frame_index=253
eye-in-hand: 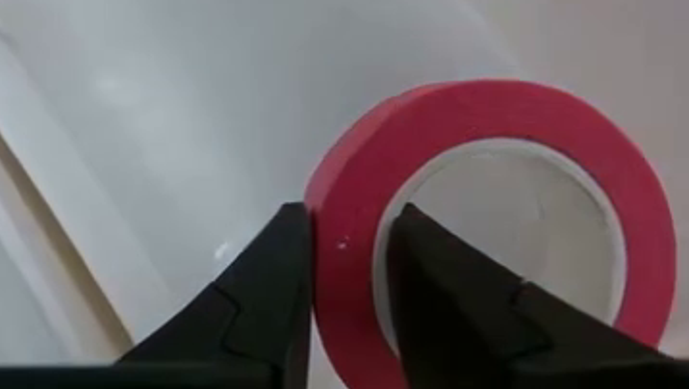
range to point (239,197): 0.178 meters
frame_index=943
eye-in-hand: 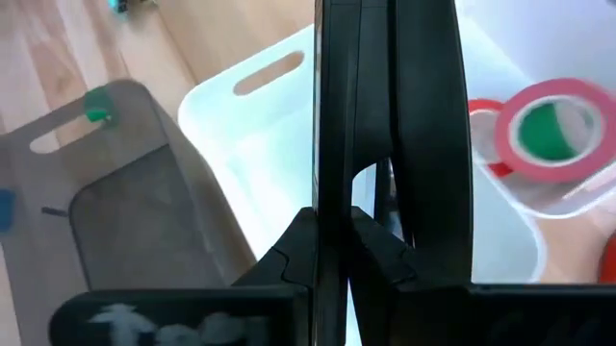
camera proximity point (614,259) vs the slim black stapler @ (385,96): the slim black stapler @ (385,96)
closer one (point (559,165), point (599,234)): point (559,165)
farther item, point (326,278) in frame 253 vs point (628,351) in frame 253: point (326,278) in frame 253
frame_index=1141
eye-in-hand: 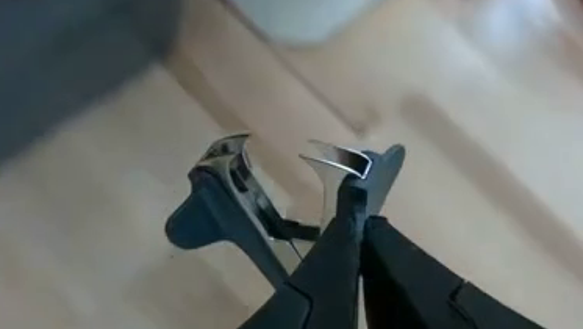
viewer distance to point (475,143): 0.244 meters
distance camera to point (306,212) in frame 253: 0.103 meters
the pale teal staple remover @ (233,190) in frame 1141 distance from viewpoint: 0.138 meters
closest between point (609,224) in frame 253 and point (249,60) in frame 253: point (609,224) in frame 253
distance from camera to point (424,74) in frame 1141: 0.254 meters
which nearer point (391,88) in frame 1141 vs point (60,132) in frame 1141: point (60,132) in frame 1141
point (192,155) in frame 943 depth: 0.277 meters
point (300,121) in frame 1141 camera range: 0.232 meters
